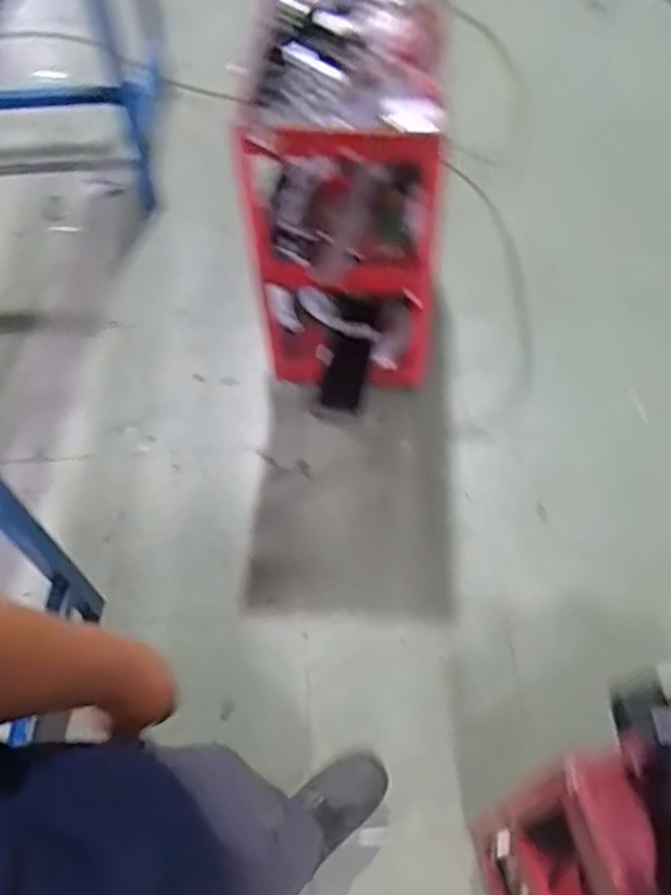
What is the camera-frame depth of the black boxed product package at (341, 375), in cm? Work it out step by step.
Opposite edges: (354, 338), (336, 411)
Actual size parallel to the image plane ~ 17.6 cm
Apparent size = sqrt((354 - 336)**2 + (411 - 338)**2) = 75 px
Focal length ~ 710 px
Distance = focal length * actual size / apparent size = 710 * 17.6 / 75 = 166.6 cm
